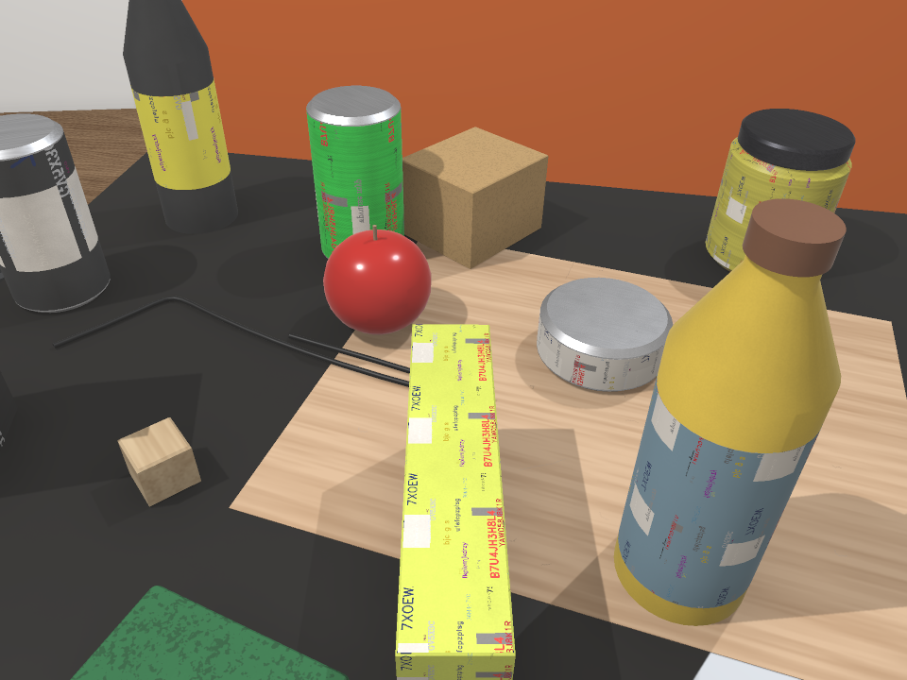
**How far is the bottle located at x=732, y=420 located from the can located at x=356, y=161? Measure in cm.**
33.7

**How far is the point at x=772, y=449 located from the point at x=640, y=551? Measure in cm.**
9.3

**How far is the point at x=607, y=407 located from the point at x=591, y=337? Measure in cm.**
4.5

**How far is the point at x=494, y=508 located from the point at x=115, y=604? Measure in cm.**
19.6

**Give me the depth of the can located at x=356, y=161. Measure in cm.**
52.2

